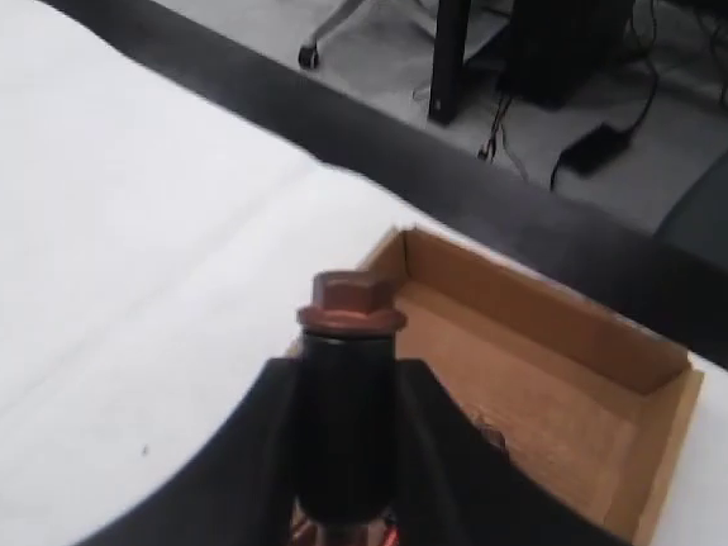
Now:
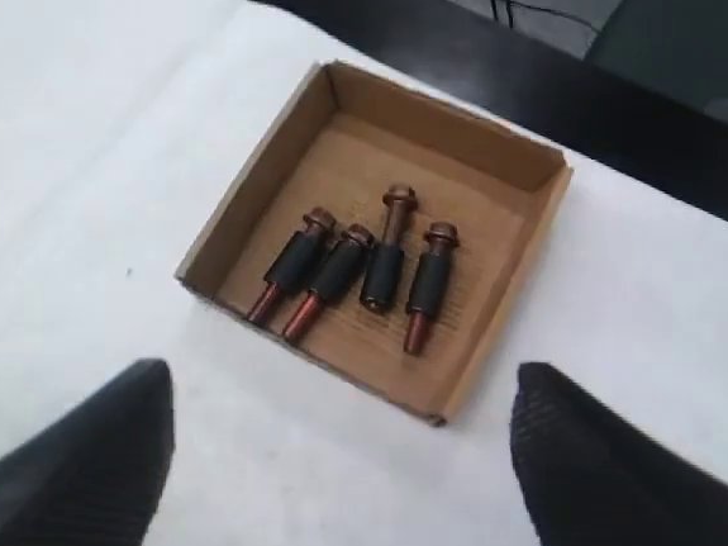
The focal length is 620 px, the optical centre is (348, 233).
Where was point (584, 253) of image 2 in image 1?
[712, 479]
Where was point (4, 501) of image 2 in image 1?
on the gripper
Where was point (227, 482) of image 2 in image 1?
out of view
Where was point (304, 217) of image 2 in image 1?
hidden
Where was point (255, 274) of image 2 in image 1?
hidden
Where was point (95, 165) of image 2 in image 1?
[136, 317]
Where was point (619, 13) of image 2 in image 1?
[679, 211]
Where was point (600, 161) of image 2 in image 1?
[717, 364]
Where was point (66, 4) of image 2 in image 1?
[136, 152]
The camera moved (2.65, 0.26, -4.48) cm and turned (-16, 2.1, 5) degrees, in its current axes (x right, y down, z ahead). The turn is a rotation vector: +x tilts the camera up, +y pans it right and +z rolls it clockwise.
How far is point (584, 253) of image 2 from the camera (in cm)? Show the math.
Same point in image 1: (712, 479)
Lens distortion: small
Without the rotation = (712, 479) rotated by (16, -2.1, -5) degrees = (673, 263)
Shift in x = 673 - 584 = 89 px
Pixels from centre = 673 - 348 = 325 px
Depth = (focal length * move right - pixels from centre * move ahead) / shift = (620 * 2.65 - 325 * (-4.48)) / 89 = (1643 - (-1456)) / 89 = 3099 / 89 = 34.8 cm
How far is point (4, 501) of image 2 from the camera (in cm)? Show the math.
Same point in image 1: it moves with the camera, so can't triangulate
Depth by eye ~ 7.0 cm
